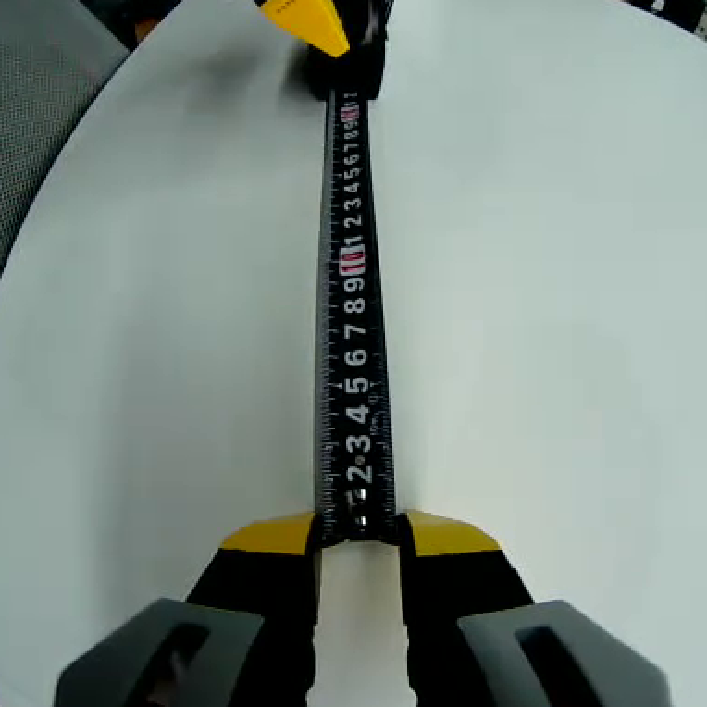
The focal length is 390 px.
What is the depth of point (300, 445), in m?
0.139
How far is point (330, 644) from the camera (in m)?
0.110
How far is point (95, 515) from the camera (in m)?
0.128
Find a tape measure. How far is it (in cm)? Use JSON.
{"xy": [358, 495], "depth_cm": 11.2}
